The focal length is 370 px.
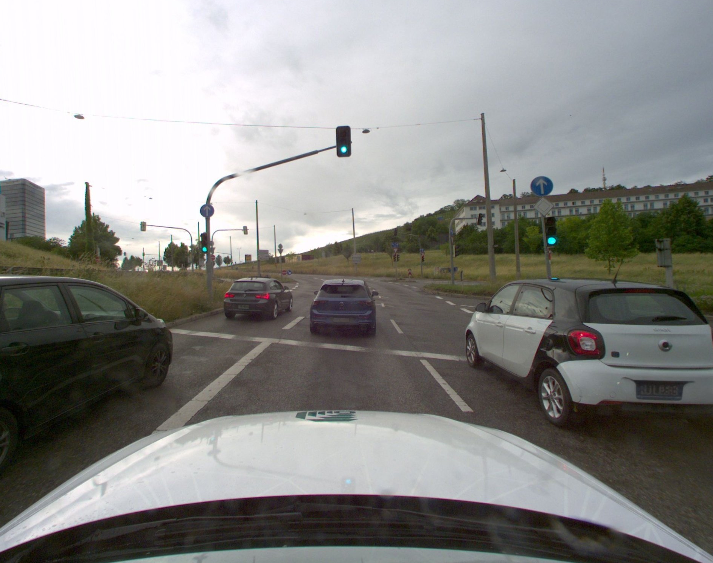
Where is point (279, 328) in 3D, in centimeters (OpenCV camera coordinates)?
(-231, 135, 1065)

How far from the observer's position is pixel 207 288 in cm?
1620

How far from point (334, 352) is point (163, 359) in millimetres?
4470

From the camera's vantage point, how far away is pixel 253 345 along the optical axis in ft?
25.9

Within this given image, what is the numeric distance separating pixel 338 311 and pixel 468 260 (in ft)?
213

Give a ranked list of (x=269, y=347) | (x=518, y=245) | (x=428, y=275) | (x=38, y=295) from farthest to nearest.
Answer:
(x=428, y=275)
(x=518, y=245)
(x=269, y=347)
(x=38, y=295)

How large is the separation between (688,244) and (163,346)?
3600 inches

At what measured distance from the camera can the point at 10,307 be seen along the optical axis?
10.1 ft

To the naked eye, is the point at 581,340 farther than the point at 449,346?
No

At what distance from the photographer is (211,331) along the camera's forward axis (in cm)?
954

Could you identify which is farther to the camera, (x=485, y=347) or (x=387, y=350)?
(x=387, y=350)

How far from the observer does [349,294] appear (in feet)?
29.9

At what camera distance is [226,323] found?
11182mm

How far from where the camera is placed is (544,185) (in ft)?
36.1

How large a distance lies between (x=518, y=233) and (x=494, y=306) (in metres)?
38.6

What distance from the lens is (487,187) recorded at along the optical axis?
26.0 m

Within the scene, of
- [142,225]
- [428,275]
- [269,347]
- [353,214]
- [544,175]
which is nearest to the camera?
[269,347]

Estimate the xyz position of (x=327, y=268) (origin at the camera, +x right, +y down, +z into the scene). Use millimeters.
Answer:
(-6513, -2674, 76839)

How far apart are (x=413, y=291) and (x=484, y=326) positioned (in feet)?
68.1

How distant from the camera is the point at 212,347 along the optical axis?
7.54 m

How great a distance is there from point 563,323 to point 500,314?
142 centimetres

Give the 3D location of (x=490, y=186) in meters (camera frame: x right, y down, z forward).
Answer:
(8.99, -6.47, 26.03)

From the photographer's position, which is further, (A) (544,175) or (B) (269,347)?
(A) (544,175)
